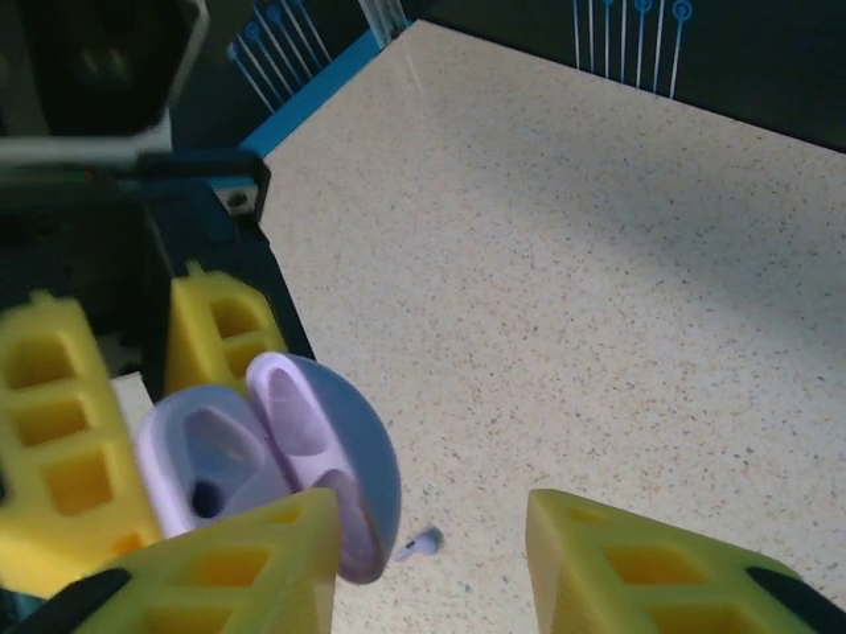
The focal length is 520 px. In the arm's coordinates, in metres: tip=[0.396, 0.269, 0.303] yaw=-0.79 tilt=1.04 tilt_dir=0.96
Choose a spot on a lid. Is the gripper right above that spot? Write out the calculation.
Lid: pixel (336, 462)
Spot straight below the gripper: (564, 601)
Gap right in the image ≈ -0.016 m
Gap up in the image ≈ 0.009 m
Image right, in the arm's axes = (cos(yaw), sin(yaw)) = (cos(-0.79), sin(-0.79)) = (0.704, -0.710)
Image up, in the arm's axes = (-sin(yaw), cos(yaw)) = (0.710, 0.704)
Move = gap right × image right + gap up × image up = -0.016 × (0.704, -0.710) + 0.009 × (0.710, 0.704) = (-0.005, 0.018) m
New position = tip + move = (0.396, 0.269) + (-0.005, 0.018) = (0.391, 0.287) m
Distance to move = √((-0.005)² + 0.018²) = 0.019 m
Lined up (within 0.02 m)? 0.019 < 0.02, so yes
